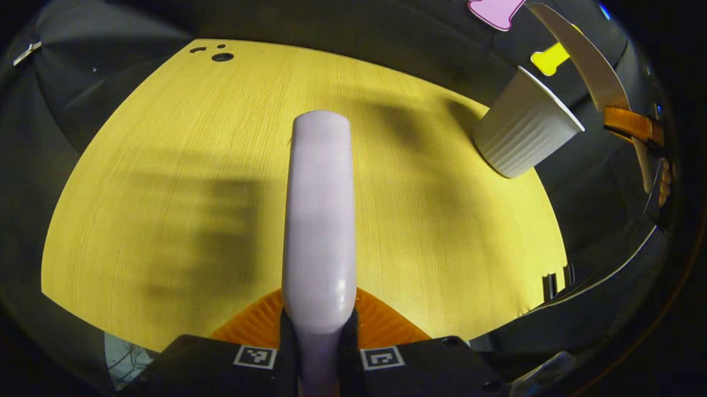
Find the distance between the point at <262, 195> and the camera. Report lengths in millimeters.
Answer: Its depth is about 263 millimeters.
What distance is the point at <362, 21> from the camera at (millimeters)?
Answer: Estimated at 410 millimeters.
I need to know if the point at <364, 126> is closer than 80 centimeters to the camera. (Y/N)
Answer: Y
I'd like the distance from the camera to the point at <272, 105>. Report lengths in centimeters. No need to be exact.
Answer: 35 centimeters or so.
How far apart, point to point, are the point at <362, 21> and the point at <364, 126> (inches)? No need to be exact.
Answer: About 13 inches.
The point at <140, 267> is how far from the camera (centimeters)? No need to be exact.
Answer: It's about 16 centimeters away.
